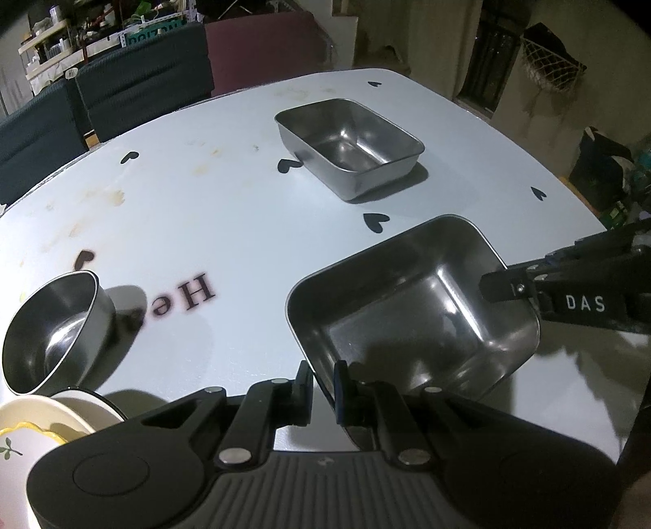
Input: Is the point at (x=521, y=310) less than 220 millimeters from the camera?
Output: yes
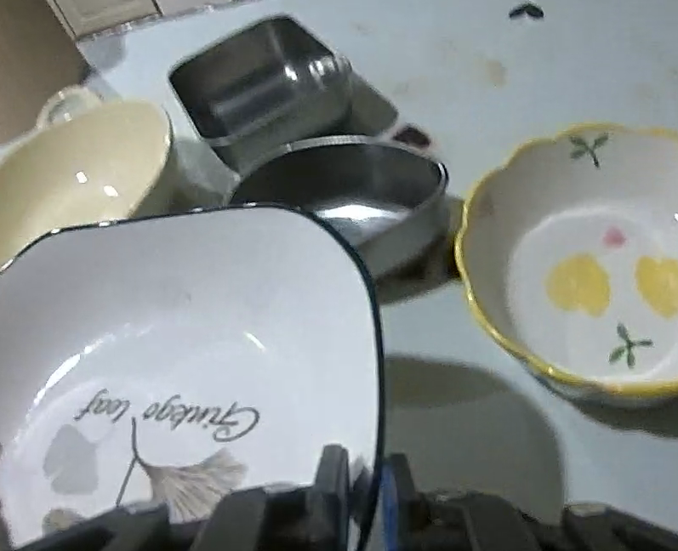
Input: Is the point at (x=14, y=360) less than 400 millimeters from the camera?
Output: yes
